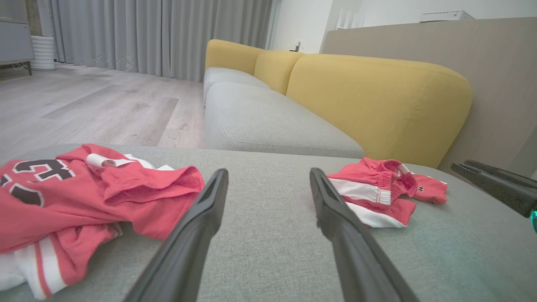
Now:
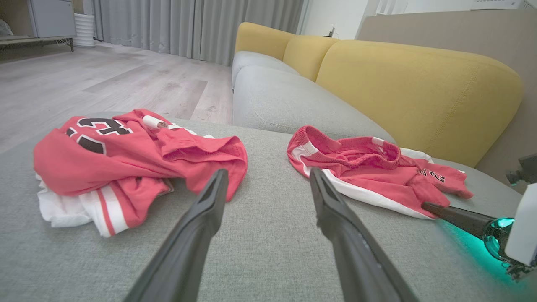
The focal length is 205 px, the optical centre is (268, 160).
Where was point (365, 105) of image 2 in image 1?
[333, 115]
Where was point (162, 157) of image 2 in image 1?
[104, 201]
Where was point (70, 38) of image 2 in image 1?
[28, 62]
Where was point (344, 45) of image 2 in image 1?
[310, 59]
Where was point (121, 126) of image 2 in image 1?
[63, 168]
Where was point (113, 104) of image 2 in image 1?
[75, 129]
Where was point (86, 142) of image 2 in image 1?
[20, 192]
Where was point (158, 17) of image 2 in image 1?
[124, 36]
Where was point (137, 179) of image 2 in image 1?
[77, 229]
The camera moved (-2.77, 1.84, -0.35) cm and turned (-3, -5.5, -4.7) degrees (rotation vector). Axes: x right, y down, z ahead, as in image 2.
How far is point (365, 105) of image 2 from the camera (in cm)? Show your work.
Match in image 1: (333, 115)
Lens distortion: small
Corrected for the turn = (333, 115) rotated by (3, 5.5, 4.7) degrees = (361, 108)
Shift in x = 361 - 365 = -4 px, too small to triangulate
Depth ≈ 100.0 cm
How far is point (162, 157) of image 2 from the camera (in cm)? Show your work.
Match in image 1: (104, 201)
Lens distortion: too large to triangulate
Depth ≈ 19.1 cm
